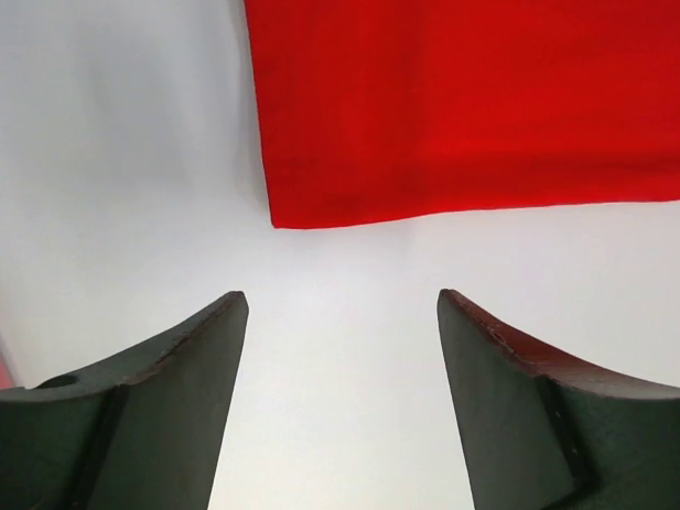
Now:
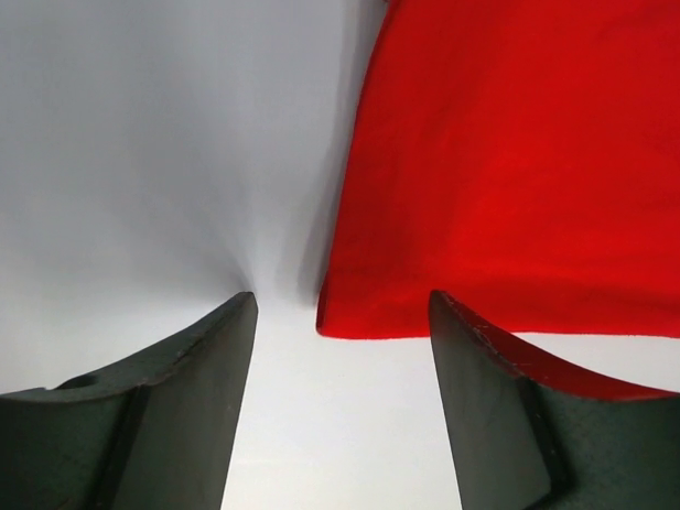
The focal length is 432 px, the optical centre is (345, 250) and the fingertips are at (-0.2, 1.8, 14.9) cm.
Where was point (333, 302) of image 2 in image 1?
[280, 200]
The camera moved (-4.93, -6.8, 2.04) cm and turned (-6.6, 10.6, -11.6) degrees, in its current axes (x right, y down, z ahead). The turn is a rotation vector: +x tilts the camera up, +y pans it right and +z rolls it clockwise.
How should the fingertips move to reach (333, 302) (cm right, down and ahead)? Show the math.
In image 1: (280, 200)
Lens distortion: small
Corrected for the turn = (280, 200) rotated by (6.6, -10.6, 11.6) degrees = (211, 124)
Shift in y = 124 - 302 = -178 px
Pixels from centre = 124 - 250 = -126 px
Depth = (focal length × move down - pixels from centre × move ahead) / shift = (432 × (-6.8) - (-126) × 2.04) / (-178) = (-2937.6 - (-257.04)) / (-178) = -2680.56 / (-178) = 15.1 cm
Right of the camera = (x - centre x) × depth / focal length = (333 - 345) × 15.1 / 432 = -0.4 cm
Down from the camera = (y - centre y) × depth / focal length = (302 - 250) × 15.1 / 432 = 1.8 cm
Offset = (right, down, depth) - fingertips = (-0.4, 1.8, 15.1) - (-0.2, 1.8, 14.9) = (-0.2, 0.0, 0.2) cm
If I closed now, would that point be between the fingertips? yes
